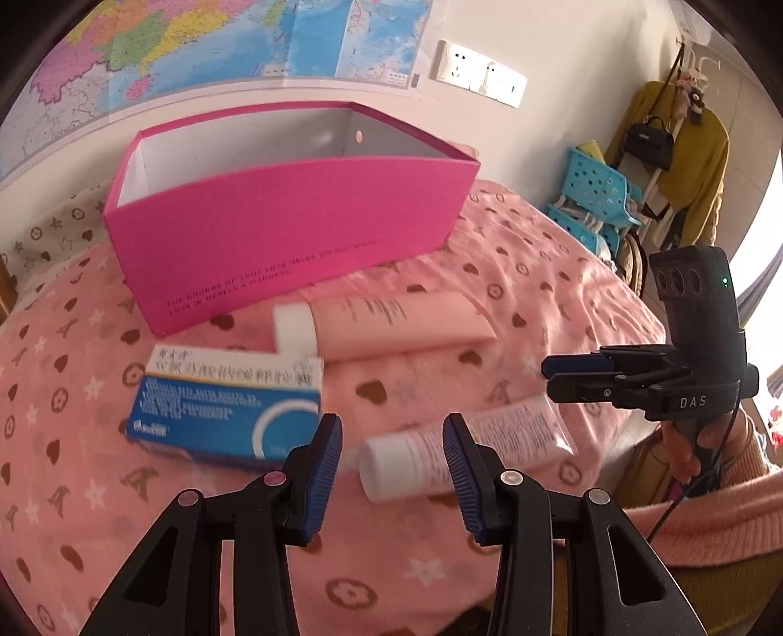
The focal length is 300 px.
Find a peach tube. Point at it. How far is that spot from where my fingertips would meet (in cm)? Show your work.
Where the fingertips would meet: pixel (392, 422), depth: about 13.1 cm
Peach tube: pixel (335, 329), depth: about 17.4 cm
Ahead = object depth - fingertip depth = 17.4 - 13.1 = 4.3 cm
Right of the fingertips: about -3.3 cm
Down from the fingertips: about -4.3 cm
Total distance = sqrt(ahead^2 + right^2 + down^2) = sqrt(4.3^2 + (-3.3)^2 + (-4.3)^2) = 6.9 cm
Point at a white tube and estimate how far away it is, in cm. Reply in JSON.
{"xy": [528, 433], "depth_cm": 16.6}
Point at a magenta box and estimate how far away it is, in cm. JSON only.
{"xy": [232, 208], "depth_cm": 14.2}
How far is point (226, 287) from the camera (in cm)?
18.2
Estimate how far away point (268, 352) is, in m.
0.186
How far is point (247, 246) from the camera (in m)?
0.169
